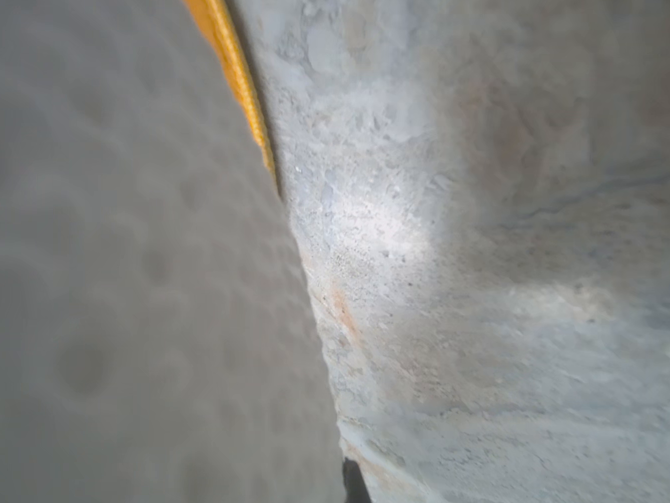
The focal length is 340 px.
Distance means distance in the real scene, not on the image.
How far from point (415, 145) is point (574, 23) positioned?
0.136 feet

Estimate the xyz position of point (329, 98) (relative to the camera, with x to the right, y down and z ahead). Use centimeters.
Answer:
(-0.2, -4.5, 11.3)

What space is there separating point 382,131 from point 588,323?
0.264 ft

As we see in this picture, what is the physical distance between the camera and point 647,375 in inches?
3.72

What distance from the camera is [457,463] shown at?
0.151m

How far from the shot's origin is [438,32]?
0.297ft

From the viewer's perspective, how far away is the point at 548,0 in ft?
0.255

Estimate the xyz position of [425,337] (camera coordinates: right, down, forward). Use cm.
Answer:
(3.5, 3.2, 13.1)

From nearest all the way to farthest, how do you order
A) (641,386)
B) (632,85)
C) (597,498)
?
(632,85) < (641,386) < (597,498)

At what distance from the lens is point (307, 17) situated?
0.351ft

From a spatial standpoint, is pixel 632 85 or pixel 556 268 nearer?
pixel 632 85

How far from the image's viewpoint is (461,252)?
11.0cm

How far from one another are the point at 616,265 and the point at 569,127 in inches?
1.40

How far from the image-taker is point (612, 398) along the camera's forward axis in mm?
102

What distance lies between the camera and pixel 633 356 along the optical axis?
0.095m

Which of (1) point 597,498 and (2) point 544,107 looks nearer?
(2) point 544,107

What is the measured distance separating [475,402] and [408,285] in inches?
2.08

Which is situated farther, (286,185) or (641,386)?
(286,185)

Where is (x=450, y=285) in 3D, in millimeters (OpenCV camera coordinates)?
(39, 12, 116)

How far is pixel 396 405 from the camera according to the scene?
158mm

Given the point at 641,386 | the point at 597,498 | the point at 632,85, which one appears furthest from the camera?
the point at 597,498

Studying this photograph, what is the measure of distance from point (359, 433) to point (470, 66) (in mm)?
169

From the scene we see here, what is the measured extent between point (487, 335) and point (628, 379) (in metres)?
0.038
